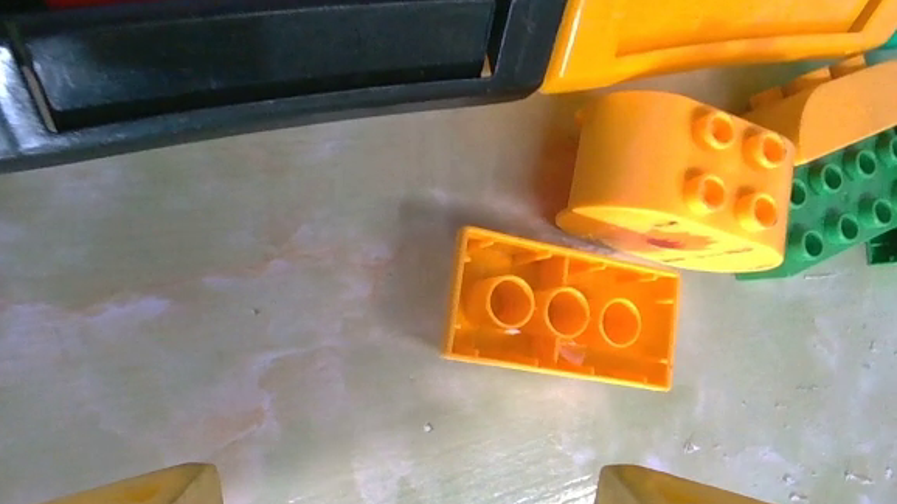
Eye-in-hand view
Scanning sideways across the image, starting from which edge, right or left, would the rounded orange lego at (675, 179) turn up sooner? Right.
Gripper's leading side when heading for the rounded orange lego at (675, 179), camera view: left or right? Right.
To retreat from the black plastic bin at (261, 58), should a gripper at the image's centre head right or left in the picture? Right.
